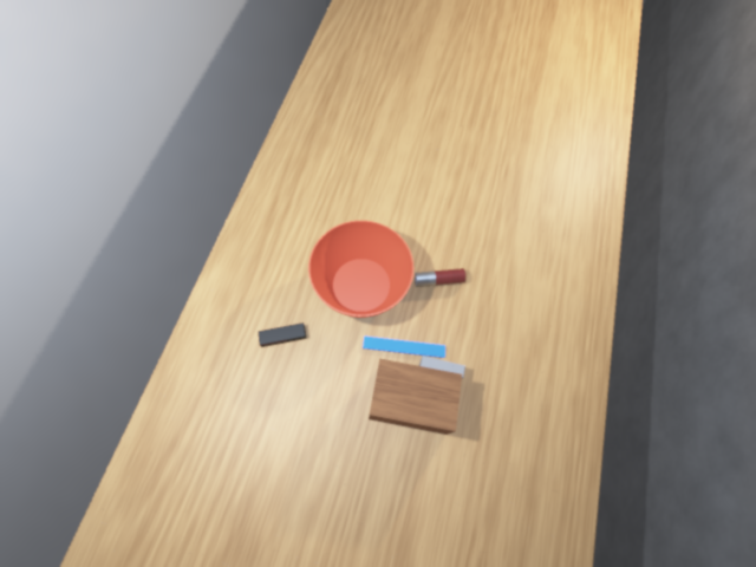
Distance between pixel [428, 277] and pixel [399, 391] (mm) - 174 millimeters
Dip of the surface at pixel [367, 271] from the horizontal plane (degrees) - 0°
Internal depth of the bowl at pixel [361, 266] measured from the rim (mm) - 64 millimeters
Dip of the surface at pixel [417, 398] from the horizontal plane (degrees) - 0°
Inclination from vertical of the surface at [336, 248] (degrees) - 24°
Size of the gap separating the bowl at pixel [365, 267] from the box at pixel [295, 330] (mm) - 44 millimeters
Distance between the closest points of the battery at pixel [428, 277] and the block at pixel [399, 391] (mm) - 121 millimeters
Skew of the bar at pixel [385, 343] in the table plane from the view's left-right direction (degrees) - 6°
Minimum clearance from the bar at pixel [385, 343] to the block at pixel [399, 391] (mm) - 24 millimeters
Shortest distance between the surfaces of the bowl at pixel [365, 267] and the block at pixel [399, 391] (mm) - 54 millimeters
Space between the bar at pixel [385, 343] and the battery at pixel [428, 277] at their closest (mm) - 77 millimeters
